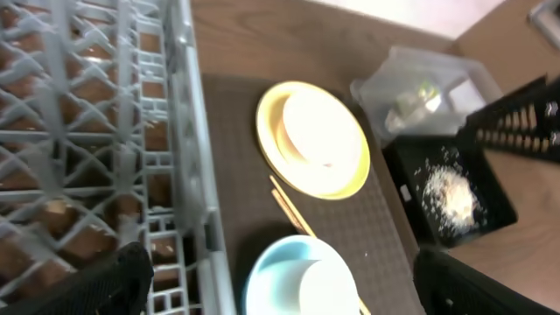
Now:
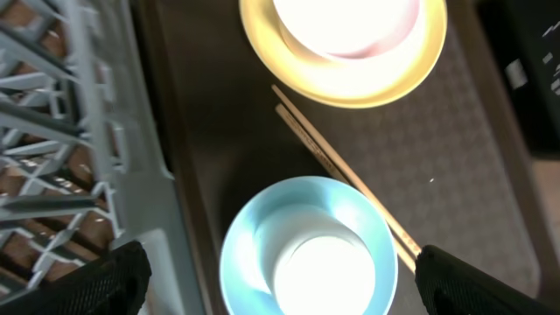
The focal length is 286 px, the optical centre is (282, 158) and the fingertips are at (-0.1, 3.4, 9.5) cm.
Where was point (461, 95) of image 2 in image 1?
[377, 201]
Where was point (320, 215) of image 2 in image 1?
[314, 260]
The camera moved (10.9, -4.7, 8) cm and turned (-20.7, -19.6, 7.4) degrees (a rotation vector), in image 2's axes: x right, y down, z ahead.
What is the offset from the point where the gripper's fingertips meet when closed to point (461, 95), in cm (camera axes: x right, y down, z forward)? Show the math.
Same point in image 1: (377, 201)
Lens distortion: small
Without the rotation = (377, 201) rotated by (20.7, 19.6, -7.4) degrees = (508, 70)
Shift in x = 508 − 461 = 47 px
Pixels from centre = 508 − 282 = 226 px
Depth = (focal length × move right − pixels from centre × move ahead) ÷ shift = (286 × 10.9 − 226 × 8) ÷ 47 = (3117.4 − 1808) ÷ 47 = 1309.4 ÷ 47 = 27.9 cm
Right of the camera ≈ 17.7 cm
Down from the camera ≈ -6.2 cm
From the fingertips = (right, down, depth) − fingertips = (17.7, -6.2, 27.9) − (-0.1, 3.4, 9.5) = (17.8, -9.6, 18.4) cm
Is that point where the fingertips would close? no
